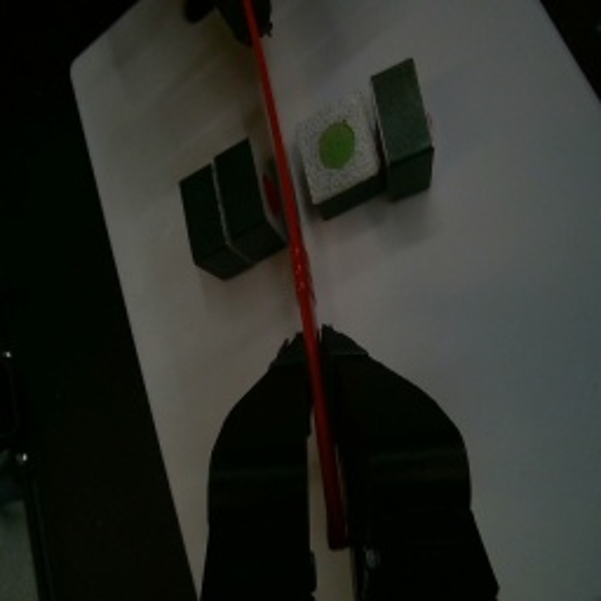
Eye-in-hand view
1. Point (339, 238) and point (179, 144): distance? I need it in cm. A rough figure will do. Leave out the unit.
12
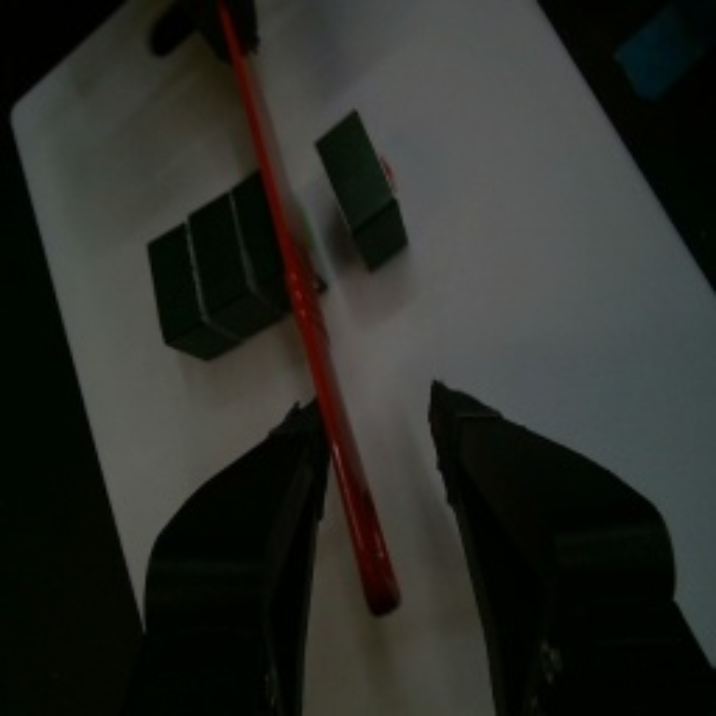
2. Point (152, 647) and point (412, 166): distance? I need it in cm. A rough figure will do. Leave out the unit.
18
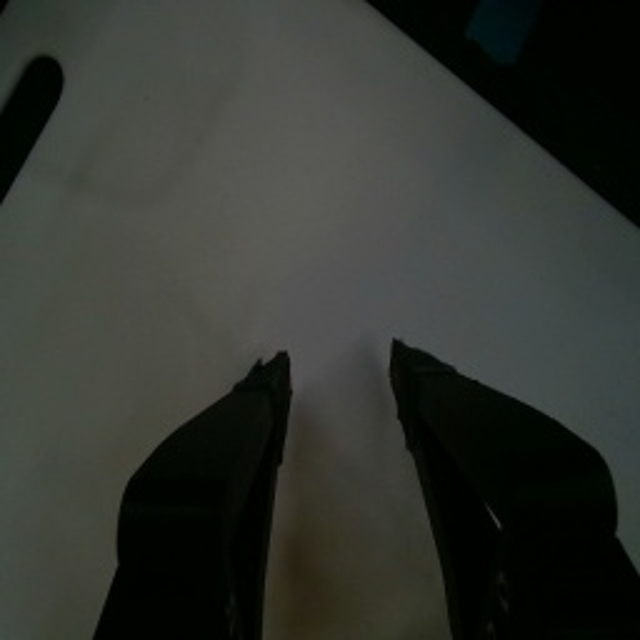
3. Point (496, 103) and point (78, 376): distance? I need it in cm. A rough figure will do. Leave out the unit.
20
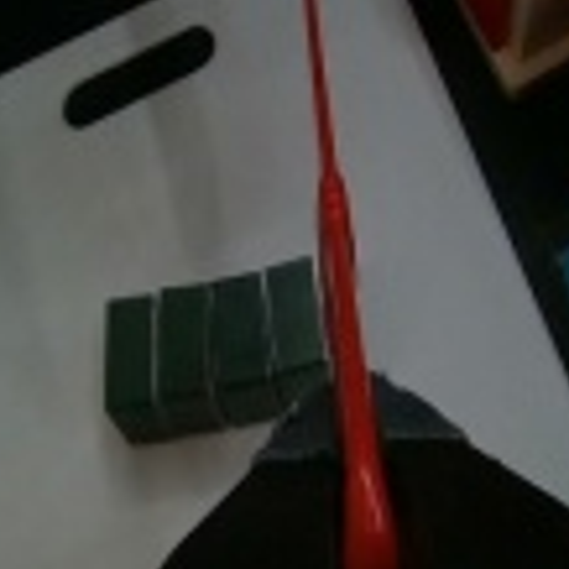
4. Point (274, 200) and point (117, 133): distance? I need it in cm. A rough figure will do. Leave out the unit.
8
